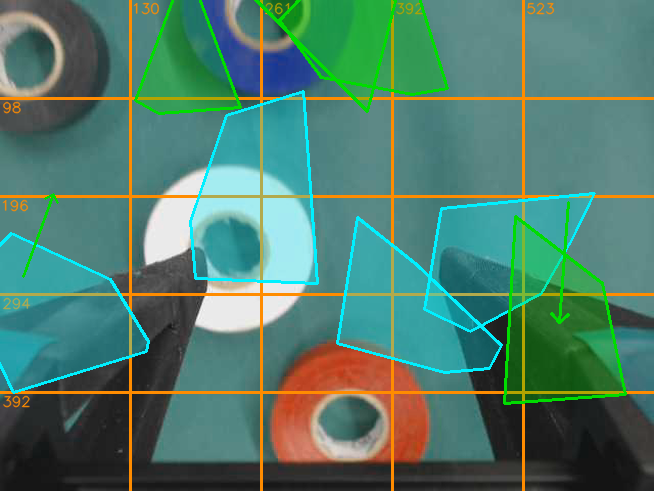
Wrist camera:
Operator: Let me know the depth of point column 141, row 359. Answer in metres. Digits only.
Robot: 0.136
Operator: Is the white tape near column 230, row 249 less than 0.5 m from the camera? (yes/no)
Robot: Yes
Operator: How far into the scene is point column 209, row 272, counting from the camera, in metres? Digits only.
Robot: 0.310
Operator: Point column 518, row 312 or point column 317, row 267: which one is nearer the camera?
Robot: point column 518, row 312
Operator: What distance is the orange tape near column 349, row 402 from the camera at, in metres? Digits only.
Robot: 0.324
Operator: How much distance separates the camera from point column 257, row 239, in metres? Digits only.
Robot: 0.317
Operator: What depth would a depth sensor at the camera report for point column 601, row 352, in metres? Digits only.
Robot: 0.095
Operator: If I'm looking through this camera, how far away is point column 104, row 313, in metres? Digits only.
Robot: 0.112
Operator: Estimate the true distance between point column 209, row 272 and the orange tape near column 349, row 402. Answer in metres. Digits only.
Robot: 0.095
